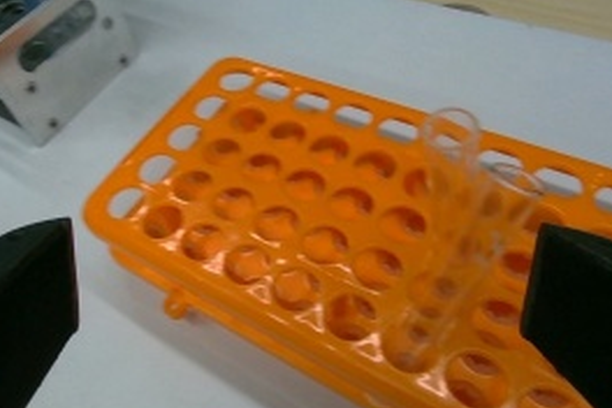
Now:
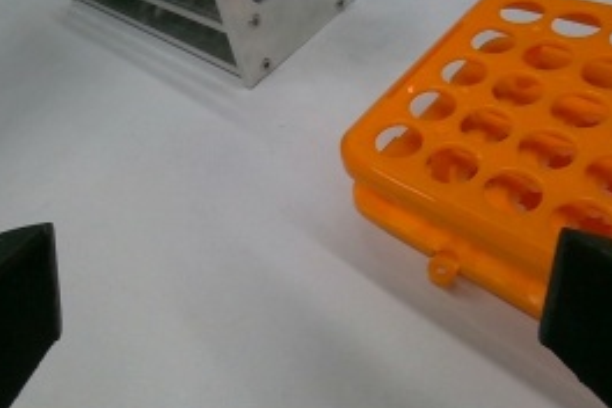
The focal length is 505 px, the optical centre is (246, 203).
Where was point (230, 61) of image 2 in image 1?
[17, 124]
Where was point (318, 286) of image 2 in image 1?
[86, 330]
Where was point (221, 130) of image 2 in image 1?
[11, 190]
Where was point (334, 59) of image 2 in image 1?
[116, 114]
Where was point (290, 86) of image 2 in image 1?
[76, 143]
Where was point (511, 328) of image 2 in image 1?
[235, 349]
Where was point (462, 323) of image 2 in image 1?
[197, 348]
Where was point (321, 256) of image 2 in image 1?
[90, 302]
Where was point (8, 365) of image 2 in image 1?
on the gripper
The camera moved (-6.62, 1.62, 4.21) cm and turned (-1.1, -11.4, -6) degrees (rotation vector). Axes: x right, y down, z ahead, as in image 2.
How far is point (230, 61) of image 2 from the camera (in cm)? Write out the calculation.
Same point in image 1: (17, 124)
Lens distortion: small
Without the rotation = (17, 124) rotated by (1.1, 11.4, 6) degrees = (138, 102)
Parallax in x = 138 - 230 = -92 px
Pixels from centre = 138 - 246 = -108 px
Depth = (focal length * move right - pixels from centre * move ahead) / parallax = (505 * (-6.62) - (-108) * 4.21) / (-92) = (-3343.1 - (-454.68)) / (-92) = -2888.42 / (-92) = 31.4 cm
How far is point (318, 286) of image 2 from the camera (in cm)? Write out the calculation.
Same point in image 1: (86, 330)
Lens distortion: small
Without the rotation = (86, 330) rotated by (1.1, 11.4, 6) degrees = (180, 303)
Parallax in x = 180 - 318 = -138 px
Pixels from centre = 180 - 246 = -66 px
Depth = (focal length * move right - pixels from centre * move ahead) / parallax = (505 * (-6.62) - (-66) * 4.21) / (-138) = (-3343.1 - (-277.86)) / (-138) = -3065.24 / (-138) = 22.2 cm
